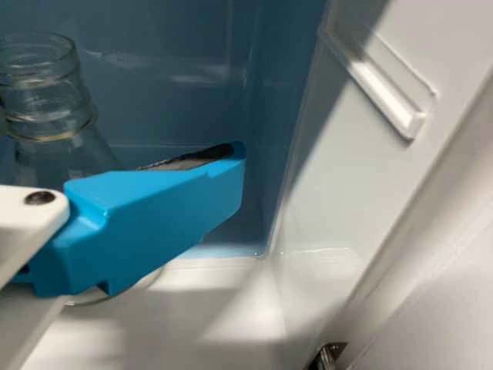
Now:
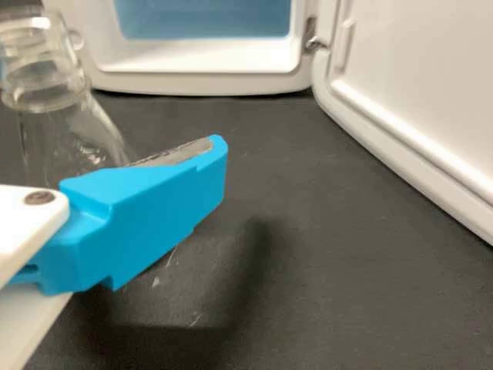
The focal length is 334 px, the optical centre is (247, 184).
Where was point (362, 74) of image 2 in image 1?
out of view
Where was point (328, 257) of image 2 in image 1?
out of view
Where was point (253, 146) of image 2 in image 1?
out of view
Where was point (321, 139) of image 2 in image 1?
out of view
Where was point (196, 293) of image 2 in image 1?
out of view
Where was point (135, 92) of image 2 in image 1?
out of view
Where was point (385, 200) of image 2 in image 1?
out of view
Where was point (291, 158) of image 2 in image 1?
out of view
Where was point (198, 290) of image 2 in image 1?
out of view
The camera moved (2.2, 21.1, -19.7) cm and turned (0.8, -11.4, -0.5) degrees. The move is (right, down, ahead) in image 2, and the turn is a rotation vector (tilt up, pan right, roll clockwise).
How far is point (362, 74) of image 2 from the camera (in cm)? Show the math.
Match in image 1: out of view, so can't triangulate
Depth by eye ≈ 24.7 cm
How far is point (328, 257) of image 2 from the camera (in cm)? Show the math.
Match in image 1: out of view, so can't triangulate
Depth by eye ≈ 17.7 cm
